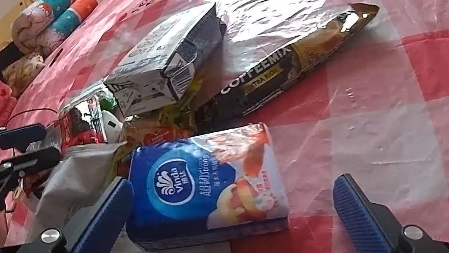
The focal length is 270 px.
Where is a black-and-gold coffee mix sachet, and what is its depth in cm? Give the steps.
Location: (277, 71)
Endpoints: (274, 50), (296, 81)
Apparent size = √((296 − 274)² + (81 − 50)²) = 38 px
Physical size ≈ 2.6 cm
Depth = focal length × physical size ÷ apparent size = 270 × 2.6 ÷ 38 = 18.5 cm
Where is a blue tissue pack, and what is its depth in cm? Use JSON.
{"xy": [208, 192], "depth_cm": 11.3}
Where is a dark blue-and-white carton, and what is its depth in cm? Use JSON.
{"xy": [169, 62], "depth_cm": 16.5}
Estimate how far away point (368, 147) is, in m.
0.124
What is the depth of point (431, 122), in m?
0.112
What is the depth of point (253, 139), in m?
0.129
